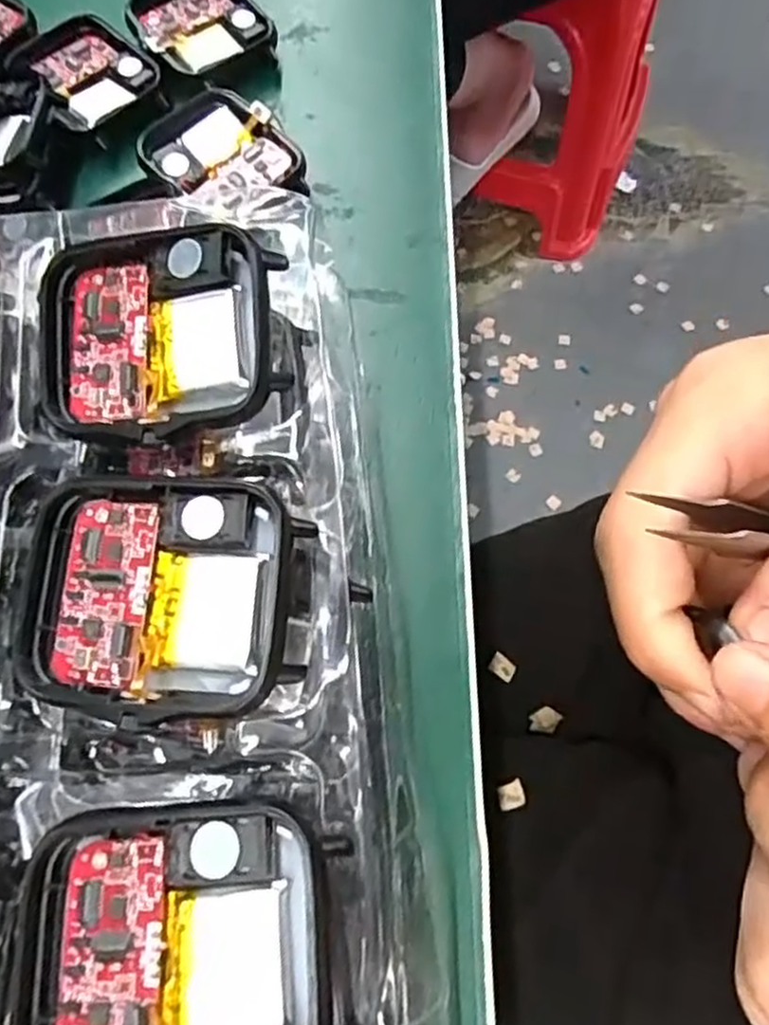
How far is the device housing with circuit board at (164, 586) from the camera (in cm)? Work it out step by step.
Edges: (23, 601), (292, 601)
True size ≈ 4.3 cm
Size in pixels = 292 − 23 = 269 px
Focal length ≈ 740 px
Distance from the camera = focal length × true size / size in pixels = 740 × 4.3 / 269 = 11.8 cm
